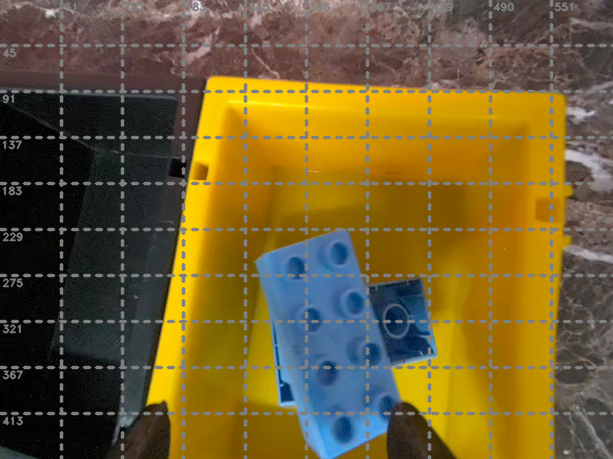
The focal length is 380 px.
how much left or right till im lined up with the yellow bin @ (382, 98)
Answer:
3.8 centimeters right, approximately.
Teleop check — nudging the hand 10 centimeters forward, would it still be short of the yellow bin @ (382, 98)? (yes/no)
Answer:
no
